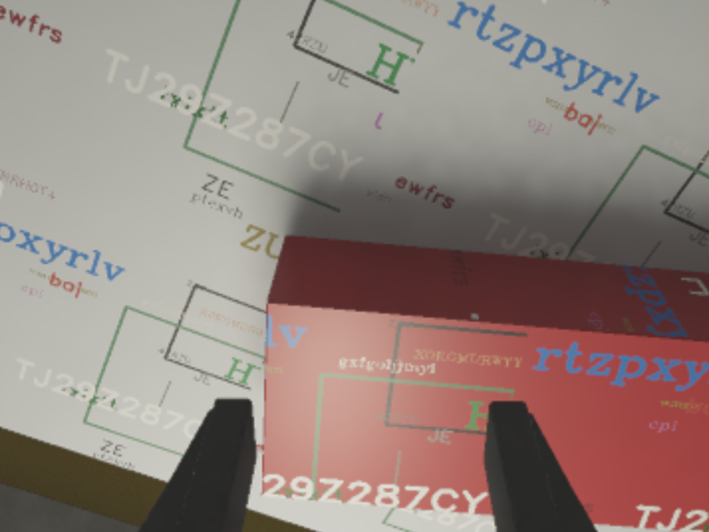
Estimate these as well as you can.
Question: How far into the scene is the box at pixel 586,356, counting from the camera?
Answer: roughly 27.5 centimetres

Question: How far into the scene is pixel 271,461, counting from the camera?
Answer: roughly 30.5 centimetres

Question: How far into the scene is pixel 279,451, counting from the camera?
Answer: roughly 30.2 centimetres

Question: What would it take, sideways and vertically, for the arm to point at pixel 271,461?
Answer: left: 4.7 centimetres and down: 15.4 centimetres

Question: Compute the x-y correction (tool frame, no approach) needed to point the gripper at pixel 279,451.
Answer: left: 4.3 centimetres and down: 14.8 centimetres

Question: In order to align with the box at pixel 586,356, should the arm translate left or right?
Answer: right

